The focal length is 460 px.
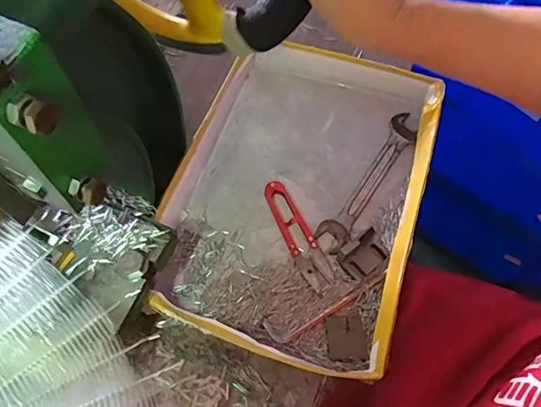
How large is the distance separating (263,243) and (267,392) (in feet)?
0.421

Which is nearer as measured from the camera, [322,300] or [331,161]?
[322,300]

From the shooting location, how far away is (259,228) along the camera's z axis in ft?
1.429

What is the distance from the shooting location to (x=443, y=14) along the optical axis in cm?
29.2

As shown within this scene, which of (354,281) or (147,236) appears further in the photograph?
(354,281)

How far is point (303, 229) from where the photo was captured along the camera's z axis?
1.418 feet

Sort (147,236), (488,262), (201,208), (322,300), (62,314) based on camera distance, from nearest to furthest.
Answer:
1. (62,314)
2. (147,236)
3. (322,300)
4. (201,208)
5. (488,262)

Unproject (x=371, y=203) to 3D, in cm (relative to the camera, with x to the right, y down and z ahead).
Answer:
(9.9, 0.0, 45.3)

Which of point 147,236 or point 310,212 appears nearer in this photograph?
point 147,236

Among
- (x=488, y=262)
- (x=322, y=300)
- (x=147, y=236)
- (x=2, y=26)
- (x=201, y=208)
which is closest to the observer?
(x=2, y=26)

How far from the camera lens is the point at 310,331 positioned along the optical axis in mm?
391

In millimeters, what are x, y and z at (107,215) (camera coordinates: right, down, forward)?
(-128, 10, 366)

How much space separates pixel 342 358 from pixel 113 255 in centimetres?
19.9

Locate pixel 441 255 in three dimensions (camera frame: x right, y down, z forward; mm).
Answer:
(408, 123, 1110)

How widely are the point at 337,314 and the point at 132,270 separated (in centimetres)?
17.5

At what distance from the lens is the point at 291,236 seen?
43.2cm

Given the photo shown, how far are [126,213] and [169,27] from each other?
163mm

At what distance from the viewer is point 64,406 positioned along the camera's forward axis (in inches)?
10.27

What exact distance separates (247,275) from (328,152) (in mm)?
152

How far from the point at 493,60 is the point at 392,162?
0.187 metres

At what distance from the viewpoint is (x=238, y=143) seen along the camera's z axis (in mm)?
481

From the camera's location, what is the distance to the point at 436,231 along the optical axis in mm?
1071

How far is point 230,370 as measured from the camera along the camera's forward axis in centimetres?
38.2
